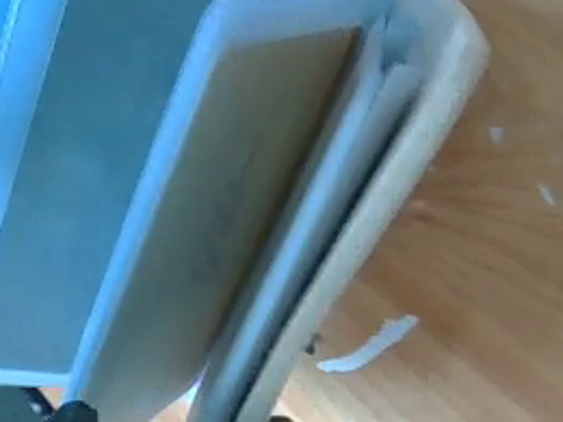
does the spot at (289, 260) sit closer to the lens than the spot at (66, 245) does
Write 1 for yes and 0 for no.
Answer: 1
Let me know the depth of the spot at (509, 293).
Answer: about 169 mm
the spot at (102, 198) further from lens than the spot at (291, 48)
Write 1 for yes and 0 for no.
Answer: 1
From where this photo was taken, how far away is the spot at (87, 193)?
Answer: about 155 mm
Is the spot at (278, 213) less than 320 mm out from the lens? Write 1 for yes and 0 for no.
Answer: 1
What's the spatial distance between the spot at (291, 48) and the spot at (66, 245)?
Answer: about 58 mm
